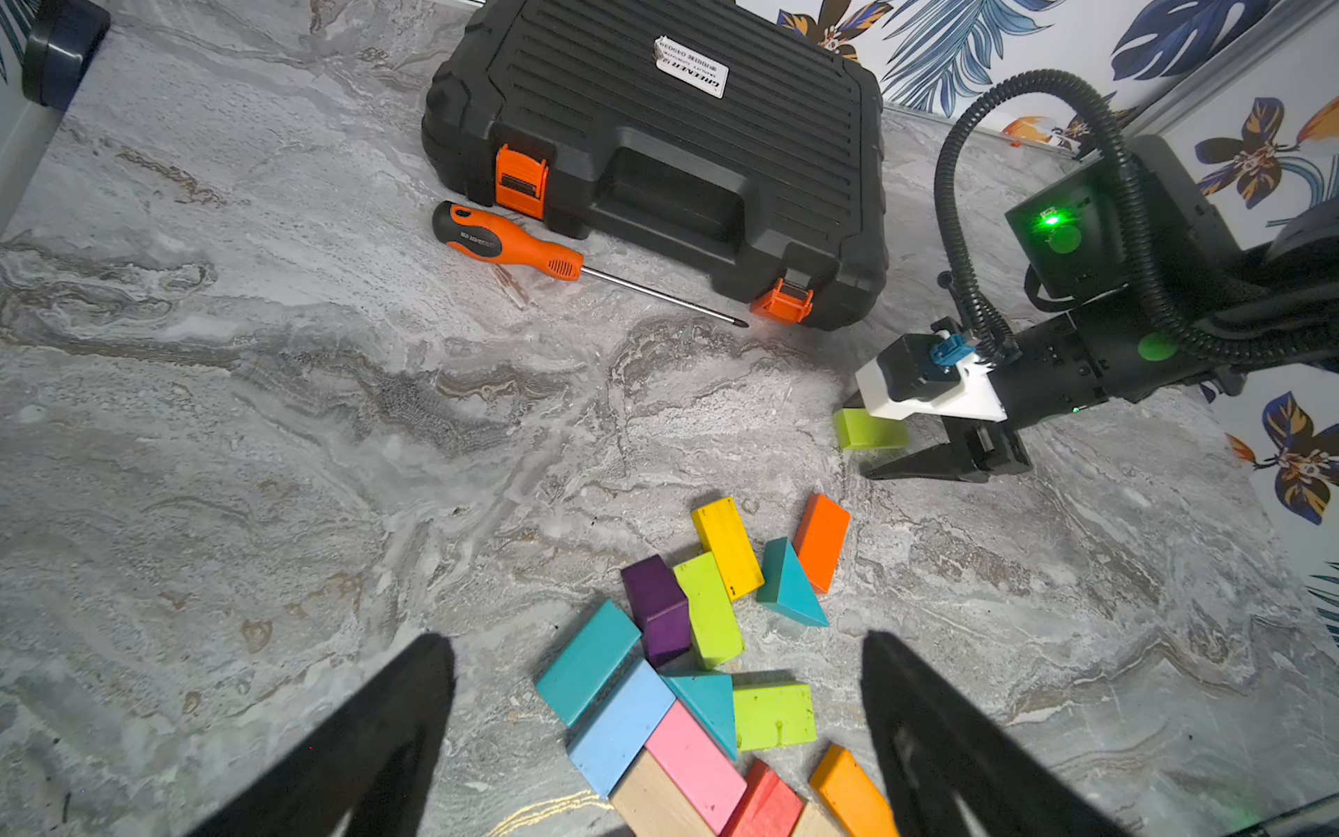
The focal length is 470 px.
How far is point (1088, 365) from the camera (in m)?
0.266
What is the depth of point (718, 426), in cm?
36.9
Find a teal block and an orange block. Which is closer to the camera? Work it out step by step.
Teal block: pixel (597, 649), depth ≈ 27.7 cm
Orange block: pixel (825, 524), depth ≈ 34.8 cm
Compare the depths: 27.7 < 34.8
Closer to the camera: teal block
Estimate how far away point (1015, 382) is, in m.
0.286
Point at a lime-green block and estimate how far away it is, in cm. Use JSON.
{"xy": [862, 431], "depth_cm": 38.7}
